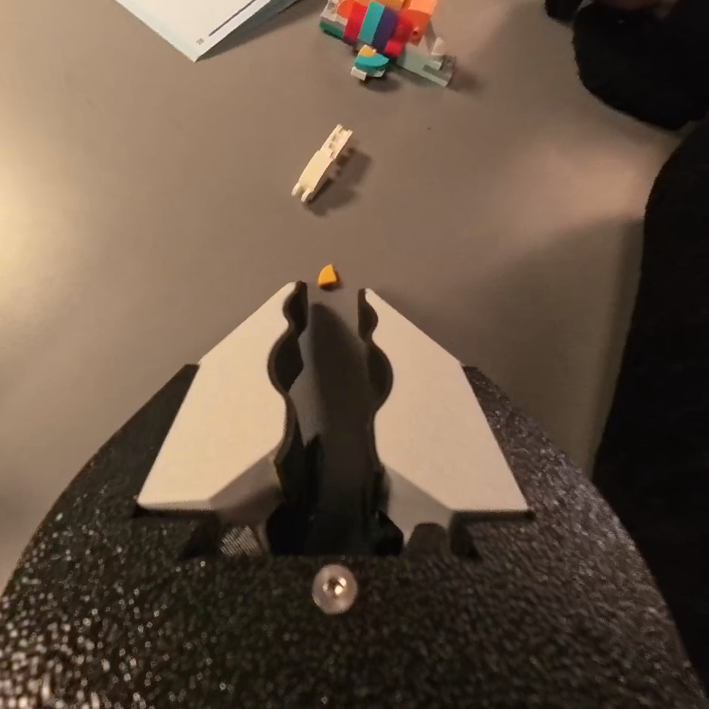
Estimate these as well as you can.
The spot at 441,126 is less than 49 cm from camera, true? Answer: yes
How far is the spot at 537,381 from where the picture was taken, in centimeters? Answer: I'd estimate 17.5 cm.
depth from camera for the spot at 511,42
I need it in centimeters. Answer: Roughly 23.8 cm from the viewpoint.
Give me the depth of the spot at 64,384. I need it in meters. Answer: The camera is 0.126 m from the spot at 64,384.
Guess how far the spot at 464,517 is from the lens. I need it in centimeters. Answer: Maybe 6.6 cm.
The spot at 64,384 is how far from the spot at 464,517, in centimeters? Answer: Around 13.6 cm.
